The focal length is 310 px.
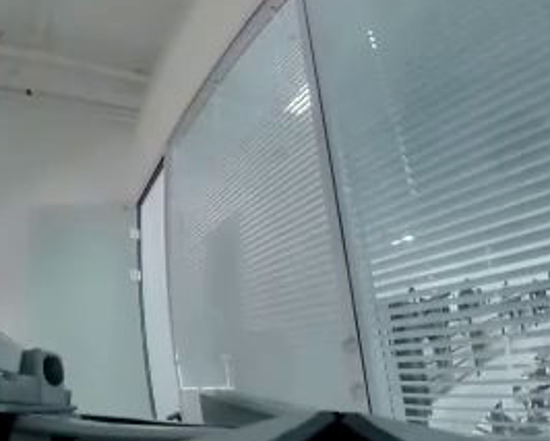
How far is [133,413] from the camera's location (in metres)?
1.921

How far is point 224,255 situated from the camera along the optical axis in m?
1.046

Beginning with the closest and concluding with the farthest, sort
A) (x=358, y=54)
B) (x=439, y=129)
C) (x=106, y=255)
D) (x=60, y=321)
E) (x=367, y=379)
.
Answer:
1. (x=439, y=129)
2. (x=367, y=379)
3. (x=358, y=54)
4. (x=60, y=321)
5. (x=106, y=255)

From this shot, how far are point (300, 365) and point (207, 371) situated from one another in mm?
587

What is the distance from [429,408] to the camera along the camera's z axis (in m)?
0.413

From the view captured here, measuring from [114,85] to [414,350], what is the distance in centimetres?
292.0

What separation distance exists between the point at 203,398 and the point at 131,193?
1.843m

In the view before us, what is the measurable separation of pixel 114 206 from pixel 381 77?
231.2 centimetres

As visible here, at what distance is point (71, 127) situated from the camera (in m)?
2.443

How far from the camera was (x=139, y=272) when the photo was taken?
2.279 m

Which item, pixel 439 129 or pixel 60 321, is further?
pixel 60 321

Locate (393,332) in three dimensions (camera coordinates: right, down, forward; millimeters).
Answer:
(202, 194, 492)

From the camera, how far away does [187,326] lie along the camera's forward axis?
4.297 feet

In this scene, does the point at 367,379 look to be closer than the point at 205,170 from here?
Yes

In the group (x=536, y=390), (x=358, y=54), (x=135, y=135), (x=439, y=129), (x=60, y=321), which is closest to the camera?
(x=536, y=390)

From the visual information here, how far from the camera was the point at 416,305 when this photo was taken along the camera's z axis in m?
0.462

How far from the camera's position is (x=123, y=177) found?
2.481m

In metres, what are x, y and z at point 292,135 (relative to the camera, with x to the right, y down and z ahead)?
(0.041, -0.217, 0.797)

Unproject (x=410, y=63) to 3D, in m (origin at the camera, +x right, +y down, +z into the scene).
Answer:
(0.237, -0.297, 0.516)

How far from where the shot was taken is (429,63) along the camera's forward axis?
1.583ft

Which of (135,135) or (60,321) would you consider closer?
(60,321)

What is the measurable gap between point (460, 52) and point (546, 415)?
0.570m

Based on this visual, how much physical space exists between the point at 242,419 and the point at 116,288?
169.7 cm
